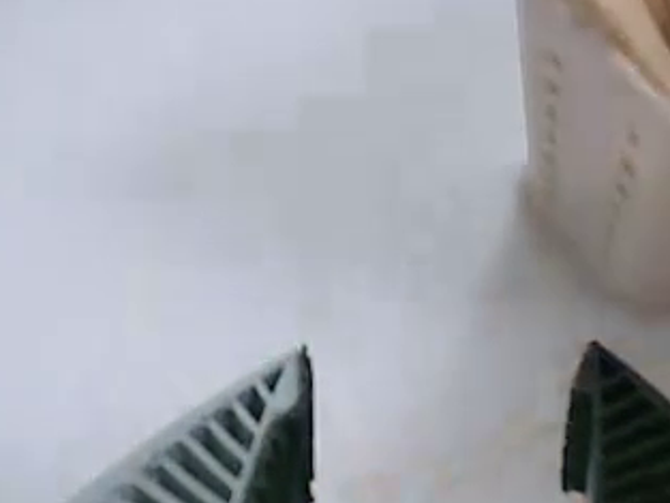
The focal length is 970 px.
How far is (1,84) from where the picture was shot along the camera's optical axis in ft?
1.107

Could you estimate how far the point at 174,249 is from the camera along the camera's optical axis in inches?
12.56

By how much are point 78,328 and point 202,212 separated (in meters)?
0.055

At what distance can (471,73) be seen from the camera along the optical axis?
31.5 centimetres

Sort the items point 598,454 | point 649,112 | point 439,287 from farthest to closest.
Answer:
point 439,287 → point 649,112 → point 598,454

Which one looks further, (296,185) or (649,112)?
(296,185)

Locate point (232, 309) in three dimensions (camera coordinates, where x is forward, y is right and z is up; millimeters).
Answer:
(313, -33, -18)

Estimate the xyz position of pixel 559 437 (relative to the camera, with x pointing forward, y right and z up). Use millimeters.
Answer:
(293, 67, -55)

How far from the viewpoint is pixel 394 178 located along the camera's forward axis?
0.313m

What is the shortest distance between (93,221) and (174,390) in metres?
0.063

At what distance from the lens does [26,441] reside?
0.315 meters

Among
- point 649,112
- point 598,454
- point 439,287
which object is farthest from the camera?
point 439,287

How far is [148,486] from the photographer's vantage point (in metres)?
0.107

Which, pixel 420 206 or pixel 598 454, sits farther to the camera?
pixel 420 206

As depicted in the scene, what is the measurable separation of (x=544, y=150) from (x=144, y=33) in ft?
0.498

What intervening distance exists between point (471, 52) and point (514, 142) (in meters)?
0.034

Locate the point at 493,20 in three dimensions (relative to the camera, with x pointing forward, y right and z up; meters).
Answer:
(0.317, 0.052, 0.076)

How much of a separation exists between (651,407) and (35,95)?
0.267 m

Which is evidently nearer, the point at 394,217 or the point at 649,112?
the point at 649,112

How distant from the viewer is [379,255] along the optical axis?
0.309 meters

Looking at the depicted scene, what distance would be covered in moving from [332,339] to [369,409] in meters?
0.024

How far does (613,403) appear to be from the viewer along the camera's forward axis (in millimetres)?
124

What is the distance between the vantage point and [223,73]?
327mm
